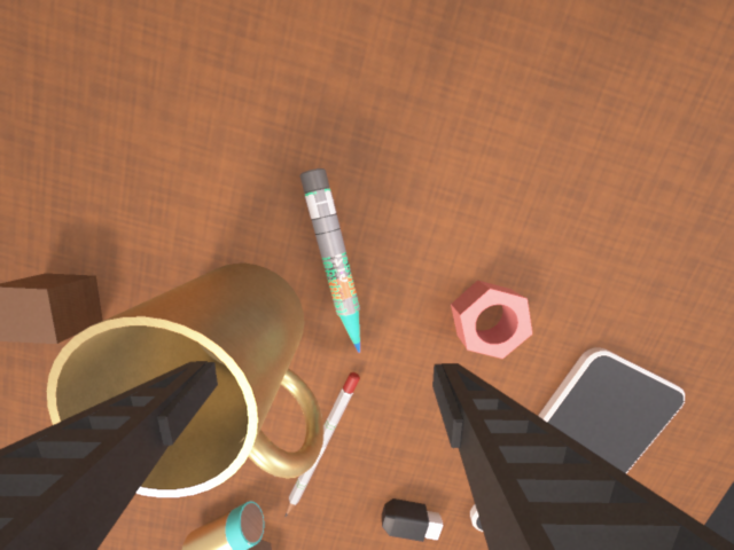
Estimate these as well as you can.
what depth is the cube at (48, 307) at
Report lengths in cm.
16.5 cm
what depth is the spot at pixel (535, 253) at
Report lengths in cm.
19.2 cm
what depth is the nut at (500, 332) at
Report lengths in cm.
19.3 cm
what depth is the marker at (332, 249) at
Report lengths in cm.
17.5 cm
what depth is the mug at (240, 335) at
Report lengths in cm.
11.9 cm
what depth is the battery at (229, 531) at
Report lengths in cm.
21.1 cm
How far off is the nut at (500, 332) from the marker at (332, 249) in cm?
11.5 cm
